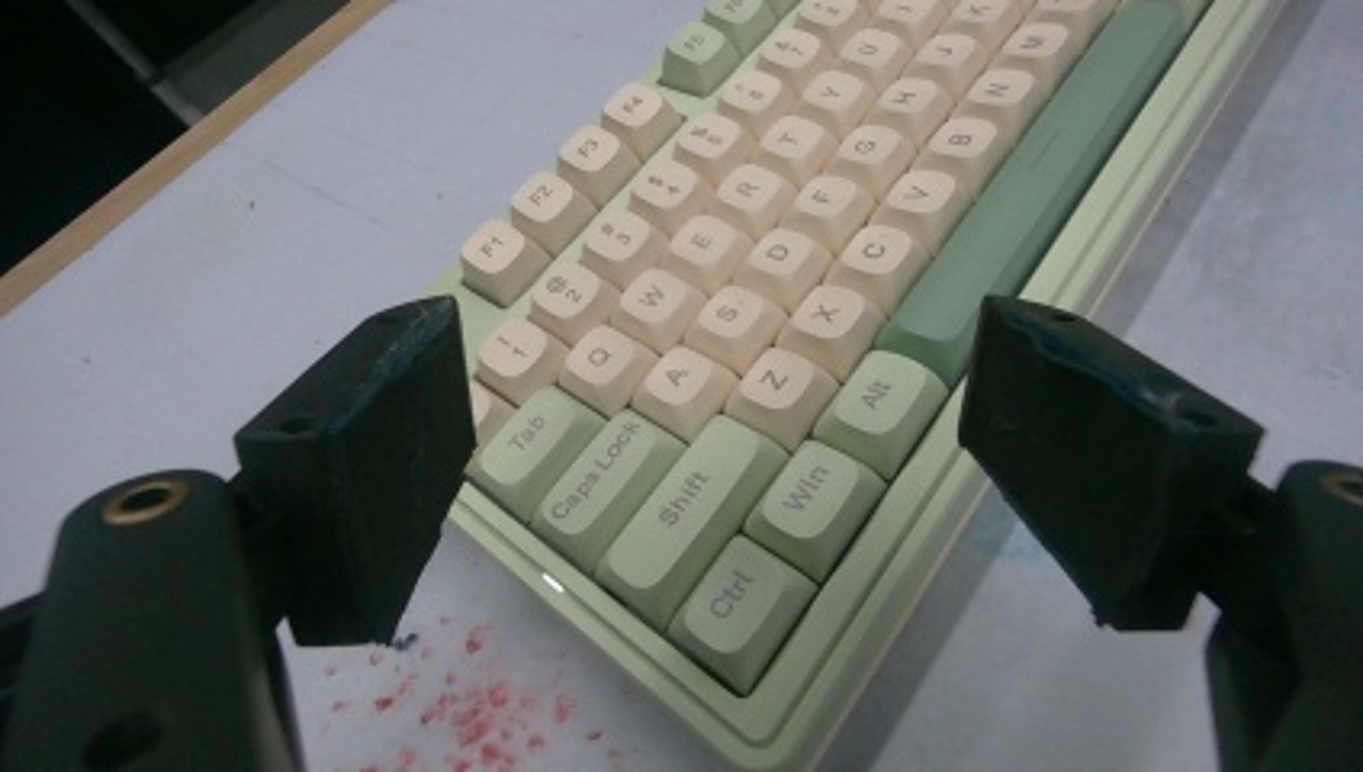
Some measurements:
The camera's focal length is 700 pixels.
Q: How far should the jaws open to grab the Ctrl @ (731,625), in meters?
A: 0.017 m
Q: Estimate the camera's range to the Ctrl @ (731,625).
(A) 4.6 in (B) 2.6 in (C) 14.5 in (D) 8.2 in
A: (A)
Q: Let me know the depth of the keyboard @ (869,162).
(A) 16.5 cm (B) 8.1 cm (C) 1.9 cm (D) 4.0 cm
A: (A)
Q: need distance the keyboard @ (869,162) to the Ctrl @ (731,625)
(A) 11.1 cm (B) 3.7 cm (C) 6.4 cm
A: (A)
